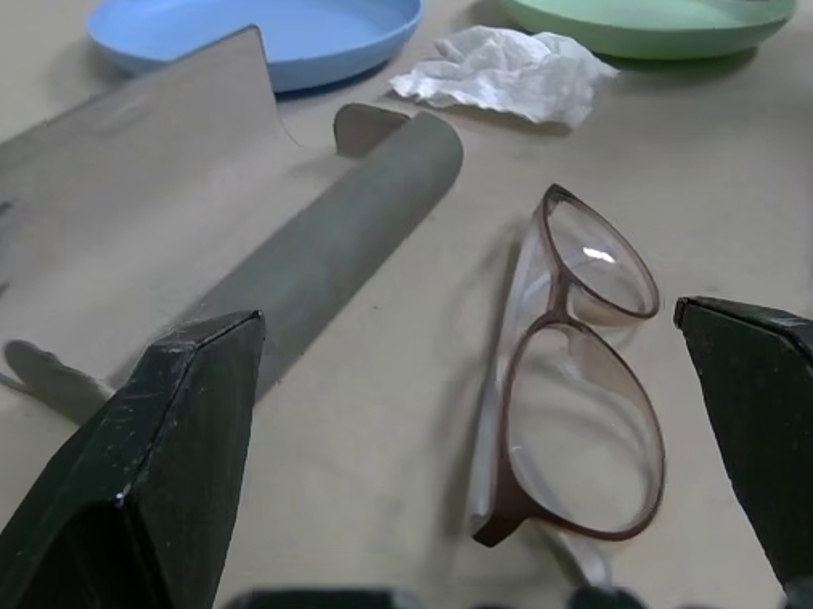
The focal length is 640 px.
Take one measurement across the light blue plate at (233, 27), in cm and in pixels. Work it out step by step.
Physical size: about 17.5 cm
Endpoints: (89, 27), (415, 27)
Apparent size = 415 - 89 = 326 px
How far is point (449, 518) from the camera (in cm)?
14.7
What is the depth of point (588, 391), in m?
0.178
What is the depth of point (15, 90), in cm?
32.1
